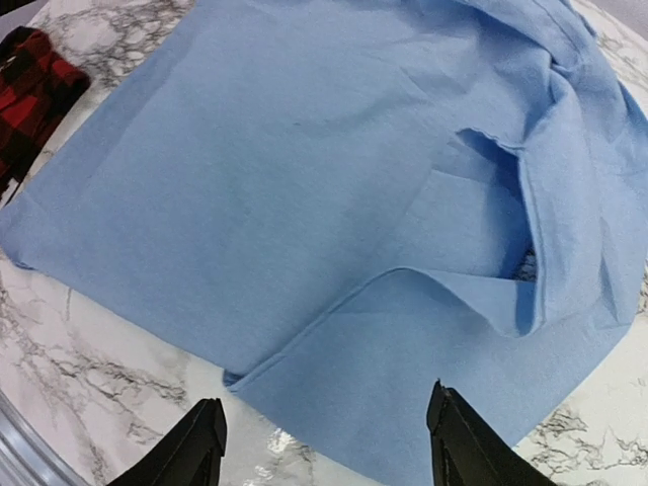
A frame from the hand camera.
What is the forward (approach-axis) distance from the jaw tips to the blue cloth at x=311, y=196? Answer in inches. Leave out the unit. 6.2
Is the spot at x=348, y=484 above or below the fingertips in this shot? below
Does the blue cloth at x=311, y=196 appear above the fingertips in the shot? yes
